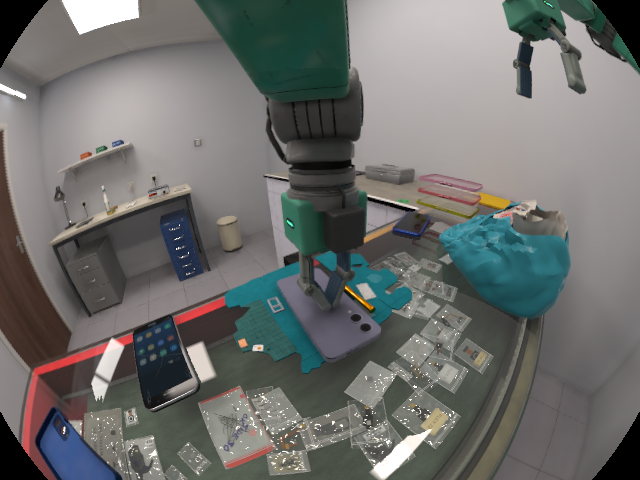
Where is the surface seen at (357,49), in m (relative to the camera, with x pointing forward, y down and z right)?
(1.135, -1.368, 0.269)

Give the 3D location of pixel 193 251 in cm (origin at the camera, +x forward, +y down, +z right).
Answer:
(188.9, 11.2, -123.5)

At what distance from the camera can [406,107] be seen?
1084 mm

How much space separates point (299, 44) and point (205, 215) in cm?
269.1

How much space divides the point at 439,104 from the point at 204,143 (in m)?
2.31

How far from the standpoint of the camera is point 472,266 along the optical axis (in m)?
0.28

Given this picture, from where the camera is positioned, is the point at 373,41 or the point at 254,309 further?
the point at 373,41

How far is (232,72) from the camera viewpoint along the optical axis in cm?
191.8

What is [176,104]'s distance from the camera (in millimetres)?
1698

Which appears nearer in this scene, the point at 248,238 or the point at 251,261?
the point at 251,261

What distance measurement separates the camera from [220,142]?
2.19 metres

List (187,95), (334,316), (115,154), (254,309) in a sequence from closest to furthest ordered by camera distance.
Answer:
(334,316) < (254,309) < (115,154) < (187,95)

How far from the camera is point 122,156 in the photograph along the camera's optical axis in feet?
4.98

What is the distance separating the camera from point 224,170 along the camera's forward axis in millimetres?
2347

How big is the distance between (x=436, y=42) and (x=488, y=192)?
2.931 ft

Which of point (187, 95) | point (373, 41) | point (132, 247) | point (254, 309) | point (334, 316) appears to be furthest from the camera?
point (132, 247)

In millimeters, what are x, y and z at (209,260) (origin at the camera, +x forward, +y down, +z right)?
(2252, 232, -1250)

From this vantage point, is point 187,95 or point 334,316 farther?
point 187,95

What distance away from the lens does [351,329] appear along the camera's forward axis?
239 millimetres

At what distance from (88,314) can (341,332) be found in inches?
104.00

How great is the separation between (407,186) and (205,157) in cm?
218.4

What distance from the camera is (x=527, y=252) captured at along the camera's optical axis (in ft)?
0.60

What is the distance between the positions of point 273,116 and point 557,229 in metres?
0.36
